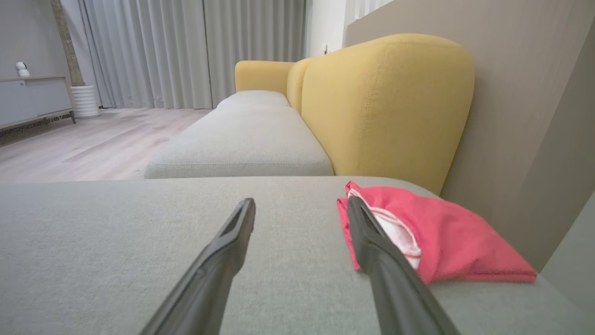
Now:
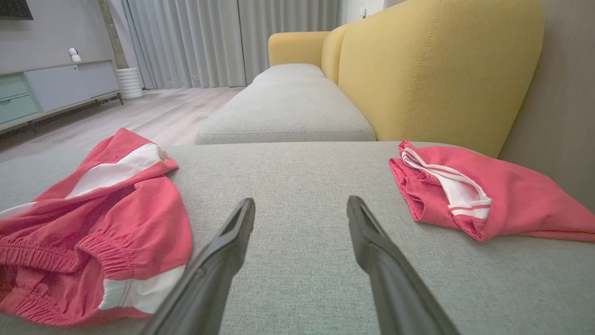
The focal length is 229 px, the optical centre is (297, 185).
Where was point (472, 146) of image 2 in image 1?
[419, 179]
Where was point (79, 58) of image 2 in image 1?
[27, 73]
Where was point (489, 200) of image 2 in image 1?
[419, 250]
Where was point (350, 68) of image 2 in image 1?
[311, 99]
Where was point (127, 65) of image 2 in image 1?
[83, 82]
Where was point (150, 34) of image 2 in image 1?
[111, 52]
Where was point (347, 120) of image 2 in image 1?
[305, 152]
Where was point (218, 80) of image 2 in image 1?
[182, 101]
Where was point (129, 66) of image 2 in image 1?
[86, 83]
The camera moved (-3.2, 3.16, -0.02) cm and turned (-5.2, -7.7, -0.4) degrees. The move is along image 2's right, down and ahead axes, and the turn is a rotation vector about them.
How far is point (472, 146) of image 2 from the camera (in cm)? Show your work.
Match in image 1: (419, 179)
Lens distortion: small
Corrected for the turn = (419, 179) rotated by (5.2, 7.7, 0.4) degrees = (463, 158)
Parallax in y = 158 − 146 = 12 px
Pixels from centre = 158 − 185 = -27 px
Depth = (focal length × move down − pixels from centre × move ahead) / parallax = (229 × 3.16 − (-27) × (-0.02)) / 12 = (723.64 − 0.54) / 12 = 723.1 / 12 = 60.3 cm
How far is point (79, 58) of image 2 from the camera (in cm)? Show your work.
Match in image 1: (27, 73)
Lens distortion: too large to triangulate
Depth ≈ 245.0 cm
